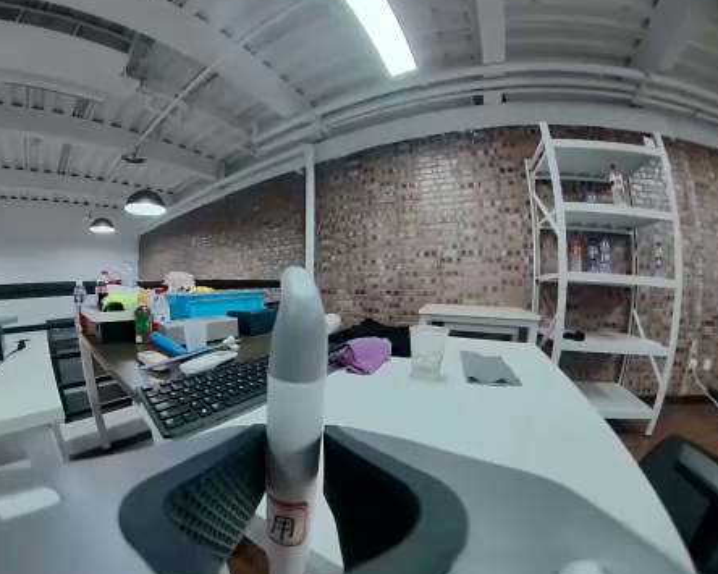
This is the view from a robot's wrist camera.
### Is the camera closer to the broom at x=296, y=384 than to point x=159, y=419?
yes

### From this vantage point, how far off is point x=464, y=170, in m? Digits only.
2.120

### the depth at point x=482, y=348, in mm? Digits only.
646

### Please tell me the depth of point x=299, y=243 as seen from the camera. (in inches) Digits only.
107.2

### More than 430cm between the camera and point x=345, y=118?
no

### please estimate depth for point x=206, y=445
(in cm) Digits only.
6.5

